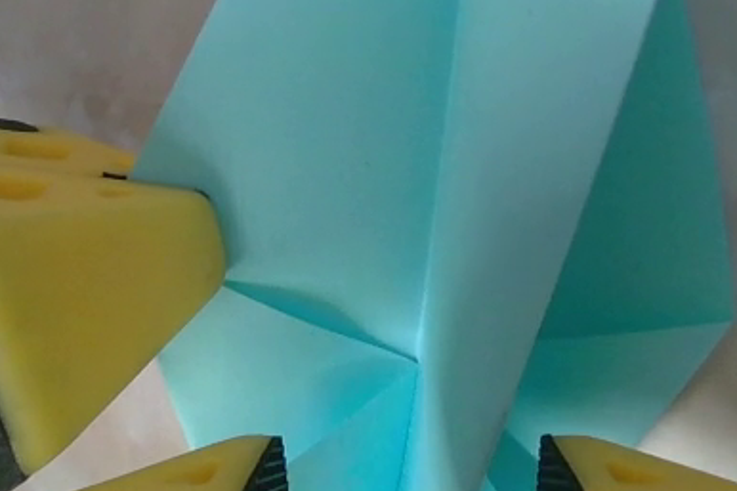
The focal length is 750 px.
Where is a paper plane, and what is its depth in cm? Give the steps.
Location: (447, 104)
Edges: (136, 171), (718, 186)
Size in pixels = √((718 − 136)² + (186 − 171)²) = 582 px
Real size ≈ 8.4 cm
Depth = focal length × real size ÷ size in pixels = 750 × 8.4 ÷ 582 = 10.8 cm
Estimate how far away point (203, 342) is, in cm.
12.4
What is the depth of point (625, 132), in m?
0.104
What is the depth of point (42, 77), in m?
0.196
